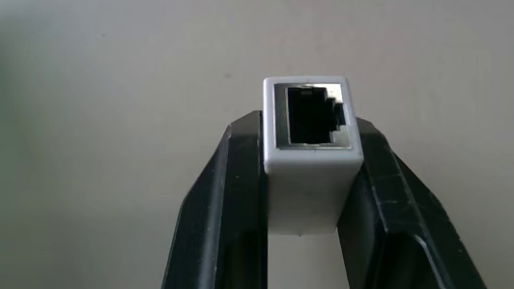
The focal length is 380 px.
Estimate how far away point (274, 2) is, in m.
0.164
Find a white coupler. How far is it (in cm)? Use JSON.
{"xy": [308, 152], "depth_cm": 6.9}
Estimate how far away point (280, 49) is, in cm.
14.7
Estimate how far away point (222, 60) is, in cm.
14.4
